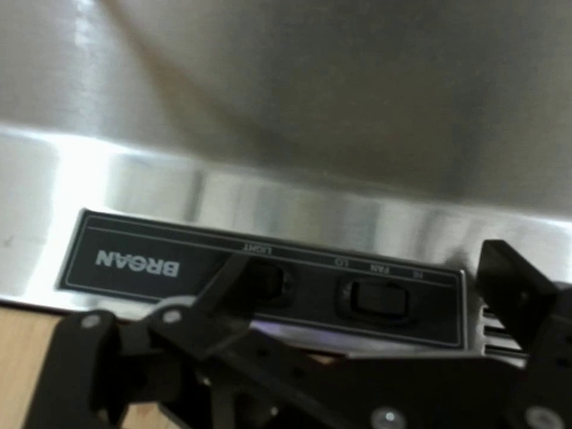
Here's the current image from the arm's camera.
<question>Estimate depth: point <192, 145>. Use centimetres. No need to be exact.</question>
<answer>17</answer>
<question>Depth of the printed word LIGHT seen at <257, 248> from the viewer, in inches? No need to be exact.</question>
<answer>6</answer>
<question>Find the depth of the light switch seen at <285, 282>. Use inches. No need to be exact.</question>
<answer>6</answer>
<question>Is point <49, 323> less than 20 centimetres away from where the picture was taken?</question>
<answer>yes</answer>
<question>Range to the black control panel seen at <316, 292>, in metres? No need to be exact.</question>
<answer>0.16</answer>
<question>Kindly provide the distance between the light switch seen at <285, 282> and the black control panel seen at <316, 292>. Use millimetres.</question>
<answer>12</answer>
